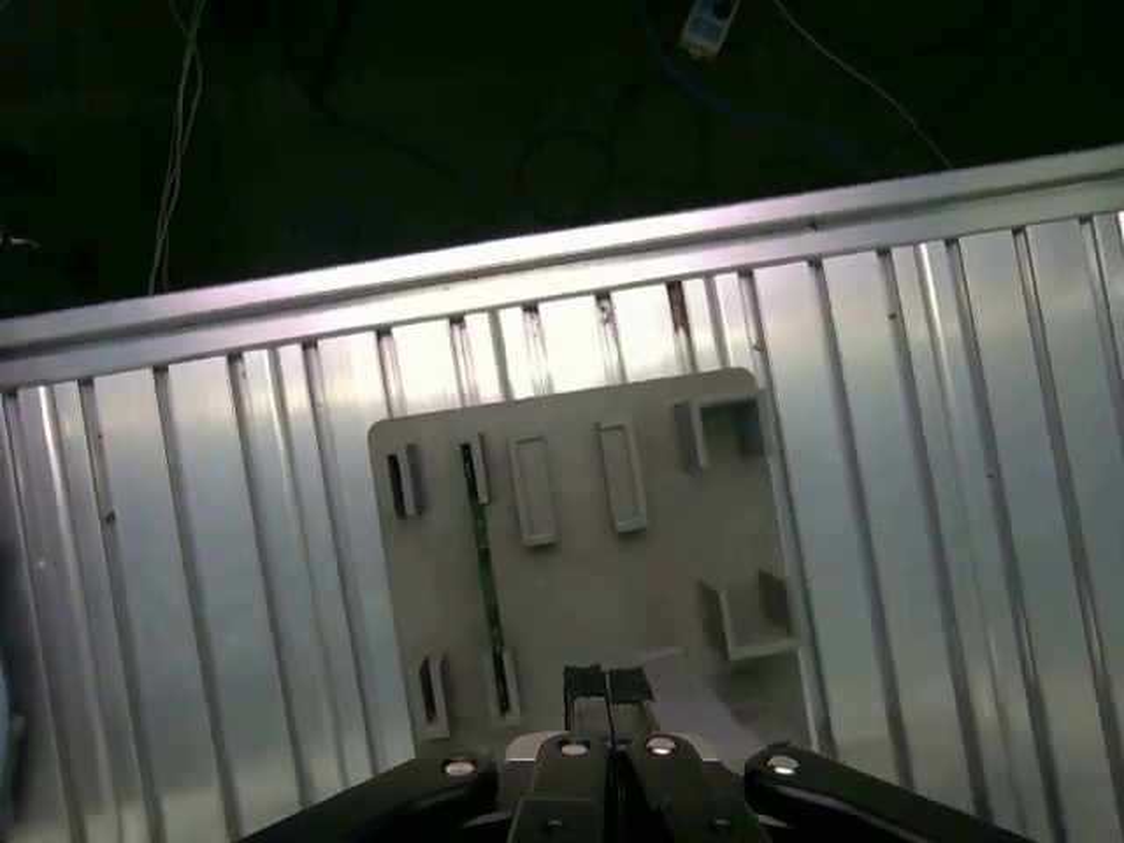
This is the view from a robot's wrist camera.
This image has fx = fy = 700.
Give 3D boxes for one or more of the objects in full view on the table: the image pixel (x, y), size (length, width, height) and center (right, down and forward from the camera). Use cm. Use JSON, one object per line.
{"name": "gray plastic board", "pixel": [626, 524], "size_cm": [20.4, 19.0, 4.5], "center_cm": [1.4, 7.9, 34.9]}

